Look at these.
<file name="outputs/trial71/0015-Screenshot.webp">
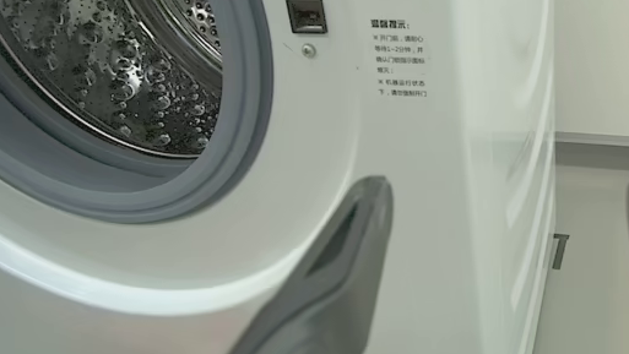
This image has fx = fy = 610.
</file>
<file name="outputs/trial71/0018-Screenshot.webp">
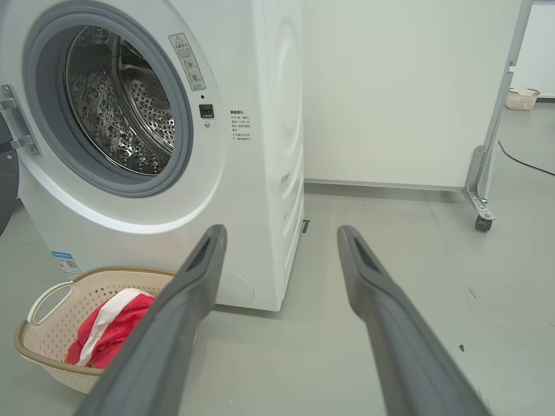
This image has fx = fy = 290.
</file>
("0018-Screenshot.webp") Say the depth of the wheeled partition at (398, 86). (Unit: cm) 93.5
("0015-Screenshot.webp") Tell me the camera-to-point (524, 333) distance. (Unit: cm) 61.2
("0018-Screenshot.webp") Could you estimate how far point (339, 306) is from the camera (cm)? 69.0
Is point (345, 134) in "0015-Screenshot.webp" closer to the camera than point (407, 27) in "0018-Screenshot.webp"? yes
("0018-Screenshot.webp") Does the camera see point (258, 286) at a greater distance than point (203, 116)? yes
